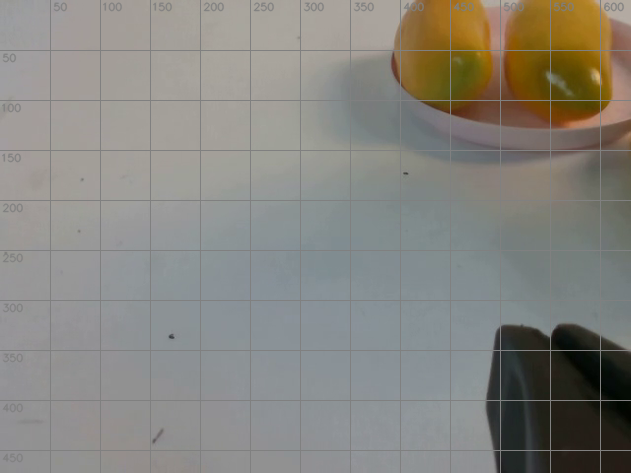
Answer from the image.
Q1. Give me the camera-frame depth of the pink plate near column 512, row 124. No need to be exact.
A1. The camera is 38 cm from the pink plate near column 512, row 124.

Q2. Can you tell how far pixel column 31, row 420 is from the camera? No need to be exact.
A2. I'd estimate 25 cm.

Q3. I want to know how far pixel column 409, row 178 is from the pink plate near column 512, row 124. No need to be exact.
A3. Straight line: 8 cm.

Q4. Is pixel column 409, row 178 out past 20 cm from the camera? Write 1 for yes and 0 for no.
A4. 1

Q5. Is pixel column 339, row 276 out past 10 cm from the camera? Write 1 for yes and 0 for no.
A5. 1

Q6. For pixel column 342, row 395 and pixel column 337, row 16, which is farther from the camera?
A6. Pixel column 337, row 16 is further.

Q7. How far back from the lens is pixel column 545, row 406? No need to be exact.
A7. Approximately 8 cm.

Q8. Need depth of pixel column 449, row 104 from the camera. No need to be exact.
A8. Depth: 37 cm.

